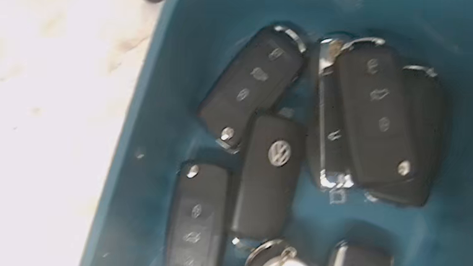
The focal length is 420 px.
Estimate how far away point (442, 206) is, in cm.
21.7
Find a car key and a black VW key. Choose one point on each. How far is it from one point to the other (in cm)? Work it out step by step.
Car key: at (264, 67), depth ≈ 23.2 cm
Black VW key: at (202, 184), depth ≈ 23.6 cm
Offset across the image ≈ 7.0 cm
Depth offset = 23.6 - 23.2 = 0.4 cm
Distance = √(offset across the image² + depth offset²) = √(7.0² + 0.4²) = 7.0 cm
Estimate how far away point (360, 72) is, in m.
0.204
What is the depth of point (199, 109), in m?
0.239
